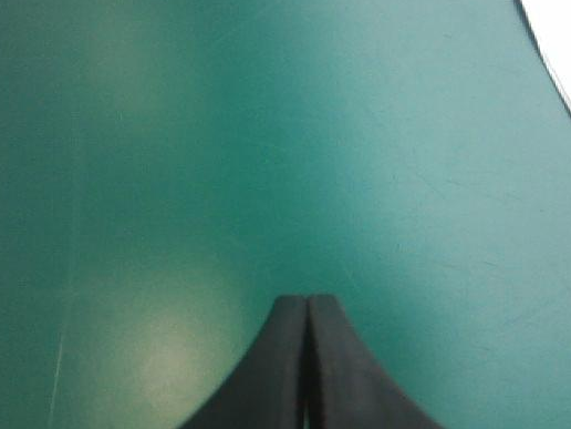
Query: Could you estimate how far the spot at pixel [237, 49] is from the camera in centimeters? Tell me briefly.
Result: About 36.2 cm.
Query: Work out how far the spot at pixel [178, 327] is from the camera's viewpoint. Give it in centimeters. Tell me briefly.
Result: The depth is 34.5 cm.
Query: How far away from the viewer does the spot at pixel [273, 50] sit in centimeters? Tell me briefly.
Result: I'd say 35.6 cm.
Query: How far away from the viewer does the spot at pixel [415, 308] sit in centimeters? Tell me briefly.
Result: Around 32.0 cm.
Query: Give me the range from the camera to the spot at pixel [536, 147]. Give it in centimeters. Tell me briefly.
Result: Maybe 31.8 cm.
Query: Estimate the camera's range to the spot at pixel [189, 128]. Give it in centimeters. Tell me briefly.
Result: About 36.1 cm.
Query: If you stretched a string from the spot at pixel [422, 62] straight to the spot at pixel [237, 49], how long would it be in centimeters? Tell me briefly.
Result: I'd say 12.1 cm.
